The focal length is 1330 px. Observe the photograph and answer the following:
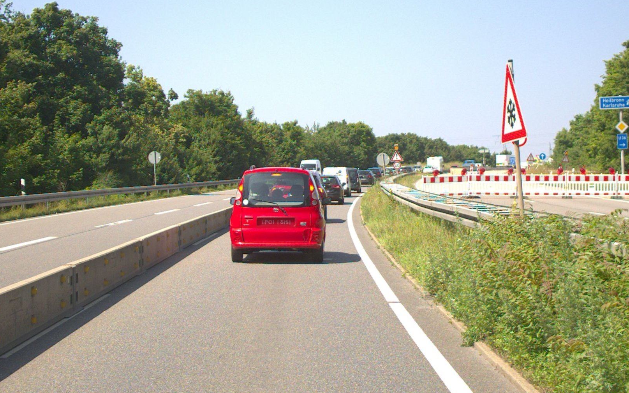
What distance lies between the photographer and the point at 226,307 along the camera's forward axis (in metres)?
15.3

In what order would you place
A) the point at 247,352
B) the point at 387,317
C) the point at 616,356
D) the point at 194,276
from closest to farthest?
the point at 616,356 → the point at 247,352 → the point at 387,317 → the point at 194,276

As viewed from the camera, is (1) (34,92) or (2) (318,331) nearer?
(2) (318,331)

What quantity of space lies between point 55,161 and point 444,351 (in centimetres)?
5692

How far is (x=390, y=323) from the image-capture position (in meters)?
13.7

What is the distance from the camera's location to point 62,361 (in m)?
10.7

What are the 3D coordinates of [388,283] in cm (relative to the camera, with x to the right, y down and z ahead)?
(104, 121, 1881)

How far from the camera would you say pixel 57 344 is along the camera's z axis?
11.8 m

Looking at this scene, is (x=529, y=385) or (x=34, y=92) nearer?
(x=529, y=385)

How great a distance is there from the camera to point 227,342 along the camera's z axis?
39.6 feet

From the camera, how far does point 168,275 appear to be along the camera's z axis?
19705 millimetres

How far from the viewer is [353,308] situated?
1538cm

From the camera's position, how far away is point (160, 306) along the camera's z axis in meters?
15.2

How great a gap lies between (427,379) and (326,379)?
76 cm

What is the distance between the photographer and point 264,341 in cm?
1213

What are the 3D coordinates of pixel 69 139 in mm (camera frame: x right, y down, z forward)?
(-12515, -2872, 67971)

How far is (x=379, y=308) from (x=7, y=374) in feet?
19.8

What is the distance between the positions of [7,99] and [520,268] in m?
51.0

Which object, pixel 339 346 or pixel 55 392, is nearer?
pixel 55 392

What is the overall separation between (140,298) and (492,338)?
5833 millimetres

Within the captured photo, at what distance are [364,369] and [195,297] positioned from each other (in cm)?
615

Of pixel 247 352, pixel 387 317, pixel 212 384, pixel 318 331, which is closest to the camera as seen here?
pixel 212 384

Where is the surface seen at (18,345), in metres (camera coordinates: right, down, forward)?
(-2.51, 1.26, 11.29)
